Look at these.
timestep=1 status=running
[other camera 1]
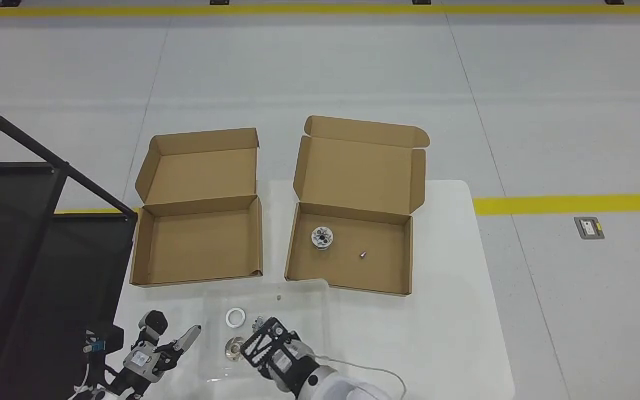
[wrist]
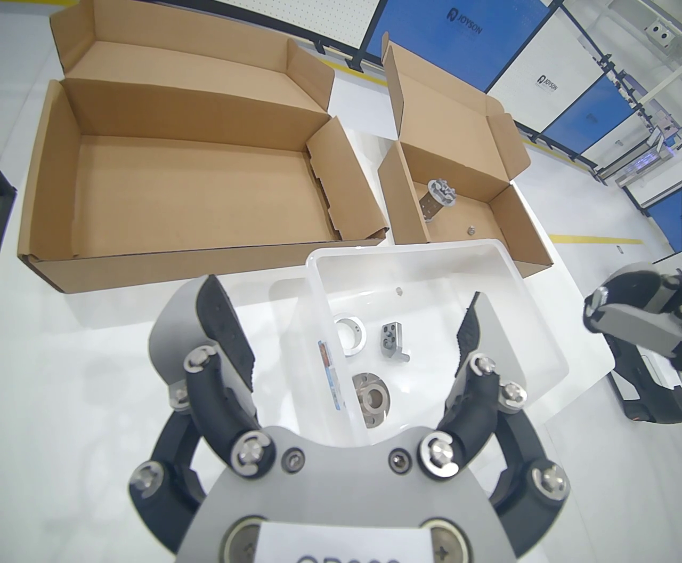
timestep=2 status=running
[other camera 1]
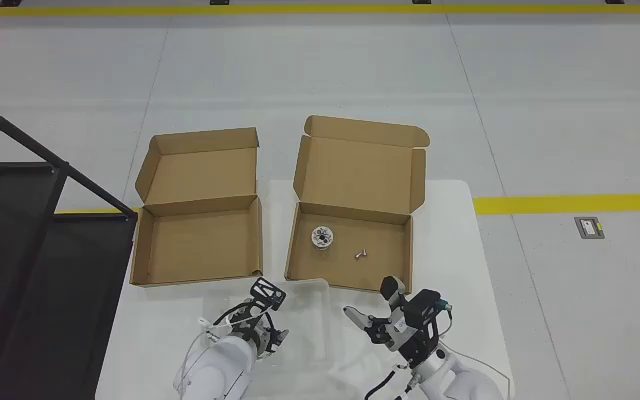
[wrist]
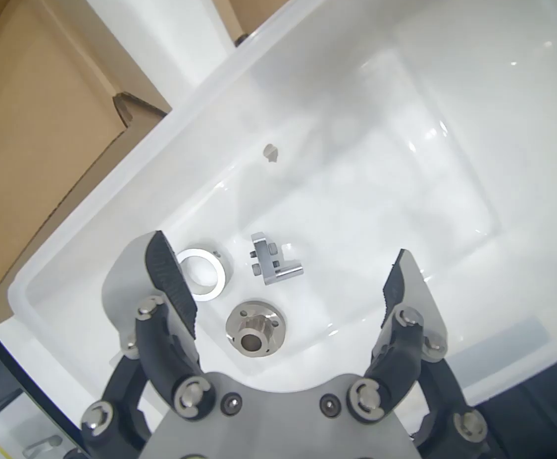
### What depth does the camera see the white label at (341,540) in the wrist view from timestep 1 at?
4.7 cm.

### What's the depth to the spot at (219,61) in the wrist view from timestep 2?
16.9 cm.

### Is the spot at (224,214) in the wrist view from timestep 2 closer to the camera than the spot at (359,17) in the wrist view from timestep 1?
Yes.

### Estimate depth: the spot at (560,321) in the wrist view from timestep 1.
51.3 cm.

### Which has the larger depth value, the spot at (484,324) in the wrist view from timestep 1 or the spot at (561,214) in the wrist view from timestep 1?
The spot at (561,214) in the wrist view from timestep 1.

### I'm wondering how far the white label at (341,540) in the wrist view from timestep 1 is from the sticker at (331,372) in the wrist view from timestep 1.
15.7 cm.

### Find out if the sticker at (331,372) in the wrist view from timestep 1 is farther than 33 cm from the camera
No.

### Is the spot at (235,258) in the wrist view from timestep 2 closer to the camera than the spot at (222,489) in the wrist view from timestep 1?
No.

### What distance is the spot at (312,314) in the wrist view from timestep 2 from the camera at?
21.1 cm.

